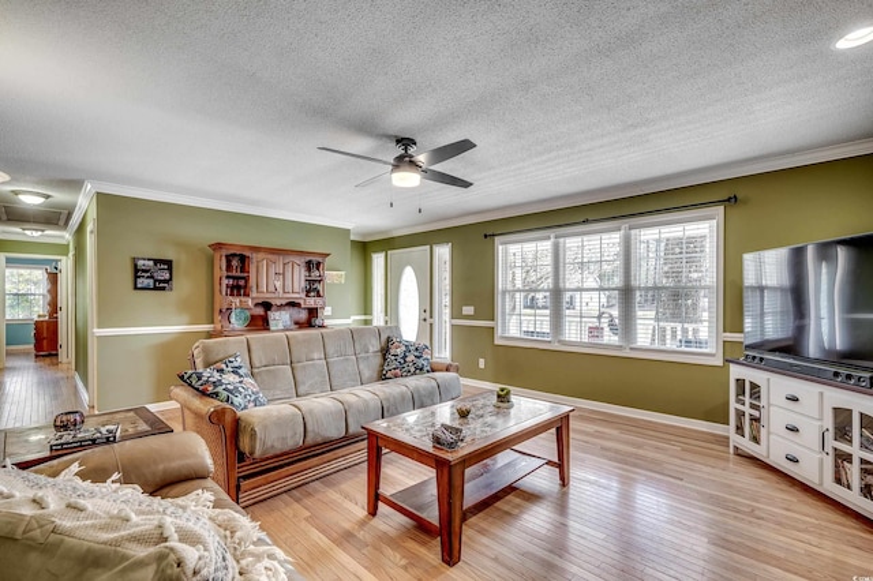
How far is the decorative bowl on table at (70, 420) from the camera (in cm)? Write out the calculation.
Edge pixels: (52, 422), (84, 419)
True size ≈ 15.2 cm
Size in pixels = √((84 - 52)² + (422 - 419)²) = 32 px
Focal length ≈ 400 px
Depth = focal length · true size / size in pixels = 400 · 15.2 / 32 = 190.0 cm
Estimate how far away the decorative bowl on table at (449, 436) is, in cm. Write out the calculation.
Edge pixels: (431, 436), (464, 436)
True size ≈ 17.1 cm
Size in pixels = 464 - 431 = 33 px
Depth = focal length · true size / size in pixels = 400 · 17.1 / 33 = 207.3 cm
